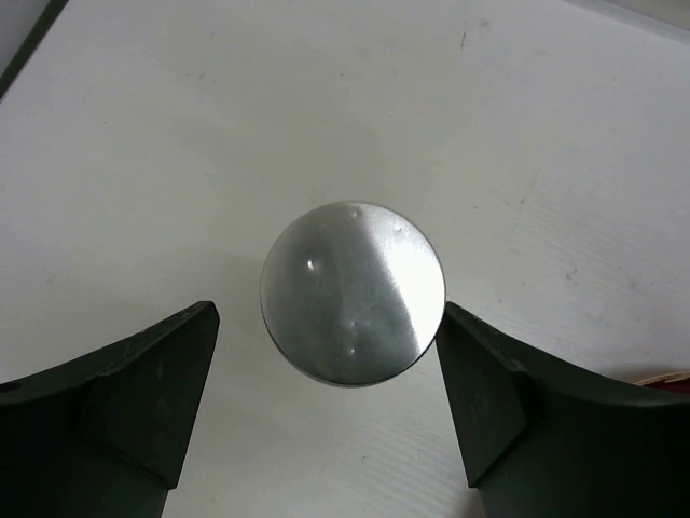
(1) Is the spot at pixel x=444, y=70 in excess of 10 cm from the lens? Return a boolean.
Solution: true
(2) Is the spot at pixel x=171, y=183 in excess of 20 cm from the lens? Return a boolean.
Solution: true
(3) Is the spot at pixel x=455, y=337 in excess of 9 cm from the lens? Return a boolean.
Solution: true
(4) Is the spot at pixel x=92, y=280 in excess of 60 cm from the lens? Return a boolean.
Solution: false
